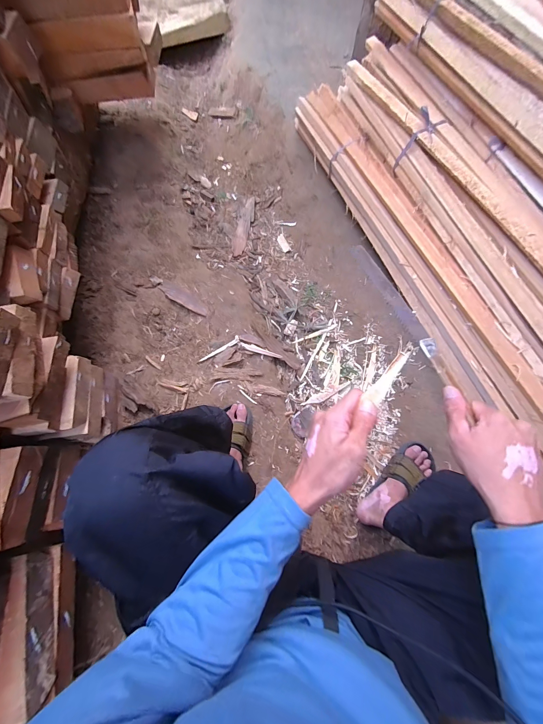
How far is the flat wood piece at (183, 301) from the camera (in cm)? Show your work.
Opposite edges: (158, 286), (208, 314)
Physical size ≈ 18.2 cm
Apparent size = √((208 − 158)² + (314 − 286)²) = 57 px
Focal length ≈ 290 px
Depth = focal length × physical size / apparent size = 290 × 18.2 / 57 = 92.6 cm
